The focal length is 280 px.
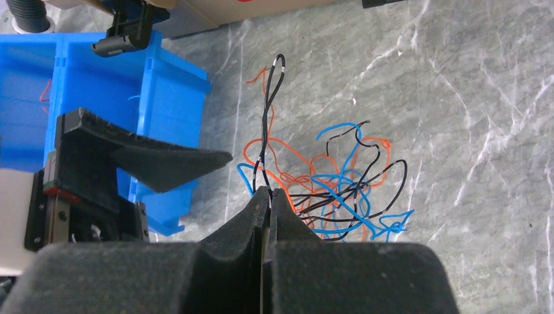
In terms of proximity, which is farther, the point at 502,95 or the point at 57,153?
the point at 502,95

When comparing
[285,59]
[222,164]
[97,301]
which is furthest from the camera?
[285,59]

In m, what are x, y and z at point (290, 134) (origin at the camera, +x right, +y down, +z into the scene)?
(0.011, -0.027, 0.363)

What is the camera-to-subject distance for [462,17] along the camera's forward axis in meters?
0.297

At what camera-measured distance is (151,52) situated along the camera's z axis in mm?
302

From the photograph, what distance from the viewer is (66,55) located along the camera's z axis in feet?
1.153

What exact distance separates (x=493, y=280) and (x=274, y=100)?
31.3 centimetres

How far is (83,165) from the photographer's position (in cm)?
18.6

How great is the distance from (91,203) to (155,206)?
6.46 inches

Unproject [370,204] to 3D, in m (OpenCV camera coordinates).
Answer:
(0.102, 0.056, 0.327)

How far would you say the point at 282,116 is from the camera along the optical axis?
367 mm

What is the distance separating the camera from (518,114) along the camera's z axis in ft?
0.915

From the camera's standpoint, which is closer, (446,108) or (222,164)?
(222,164)

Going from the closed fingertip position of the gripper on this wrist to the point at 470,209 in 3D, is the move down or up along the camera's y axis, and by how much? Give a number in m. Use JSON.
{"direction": "down", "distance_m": 0.037}

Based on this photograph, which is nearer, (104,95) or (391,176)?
(391,176)

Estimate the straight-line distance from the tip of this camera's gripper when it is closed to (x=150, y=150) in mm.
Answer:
119

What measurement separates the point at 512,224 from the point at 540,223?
0.073ft

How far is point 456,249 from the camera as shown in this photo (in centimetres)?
29.6

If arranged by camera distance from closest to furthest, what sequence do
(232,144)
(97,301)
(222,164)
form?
(97,301)
(222,164)
(232,144)

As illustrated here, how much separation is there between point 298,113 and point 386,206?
0.152 meters

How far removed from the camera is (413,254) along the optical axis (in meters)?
0.032

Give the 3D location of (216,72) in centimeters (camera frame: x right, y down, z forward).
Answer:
(-9.4, -11.8, 40.4)

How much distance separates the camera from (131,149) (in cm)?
20.9

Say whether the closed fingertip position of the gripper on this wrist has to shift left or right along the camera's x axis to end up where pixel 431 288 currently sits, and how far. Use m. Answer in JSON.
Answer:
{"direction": "right", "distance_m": 0.022}

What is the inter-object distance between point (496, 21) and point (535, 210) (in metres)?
0.193

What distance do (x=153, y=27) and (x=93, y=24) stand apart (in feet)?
0.659

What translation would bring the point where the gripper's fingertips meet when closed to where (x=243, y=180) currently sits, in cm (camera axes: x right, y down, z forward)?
(-4.7, 1.5, 23.7)
